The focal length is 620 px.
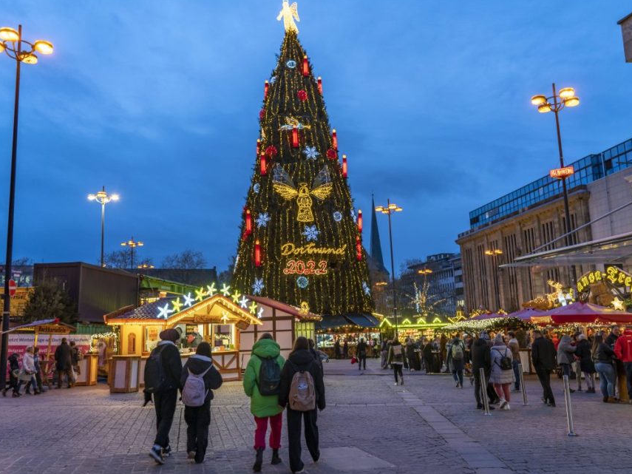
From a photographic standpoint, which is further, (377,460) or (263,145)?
(263,145)

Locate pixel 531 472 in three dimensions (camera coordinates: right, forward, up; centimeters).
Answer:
(248, 711, -270)

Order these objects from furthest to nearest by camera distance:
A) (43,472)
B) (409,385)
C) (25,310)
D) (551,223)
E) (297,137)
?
(551,223)
(297,137)
(25,310)
(409,385)
(43,472)

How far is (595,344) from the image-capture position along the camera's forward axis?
1685 centimetres

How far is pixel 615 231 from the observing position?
48.7 metres

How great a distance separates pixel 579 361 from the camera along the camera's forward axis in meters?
16.7

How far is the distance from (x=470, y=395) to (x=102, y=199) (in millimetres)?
27193

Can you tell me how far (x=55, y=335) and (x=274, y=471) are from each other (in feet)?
65.1

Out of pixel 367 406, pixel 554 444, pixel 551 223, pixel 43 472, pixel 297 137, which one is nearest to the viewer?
pixel 43 472

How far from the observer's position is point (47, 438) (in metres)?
10.2

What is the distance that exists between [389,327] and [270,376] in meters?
36.6

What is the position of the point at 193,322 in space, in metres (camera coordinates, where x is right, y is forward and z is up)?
(-4.78, 24.33, -3.34)

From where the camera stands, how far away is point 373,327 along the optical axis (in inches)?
1704

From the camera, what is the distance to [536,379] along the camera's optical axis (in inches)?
893

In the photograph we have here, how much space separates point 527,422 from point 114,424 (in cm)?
769

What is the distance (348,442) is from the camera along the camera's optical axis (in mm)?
9479

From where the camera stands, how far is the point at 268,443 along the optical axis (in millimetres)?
9533

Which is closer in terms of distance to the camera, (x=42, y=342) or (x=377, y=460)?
(x=377, y=460)

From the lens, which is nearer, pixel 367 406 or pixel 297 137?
pixel 367 406

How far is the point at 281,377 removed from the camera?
7.74m

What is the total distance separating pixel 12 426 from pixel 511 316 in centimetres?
2072

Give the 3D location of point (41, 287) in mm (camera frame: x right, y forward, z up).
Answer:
(-12697, 28945, -2320)

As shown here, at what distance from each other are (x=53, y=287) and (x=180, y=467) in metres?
24.3
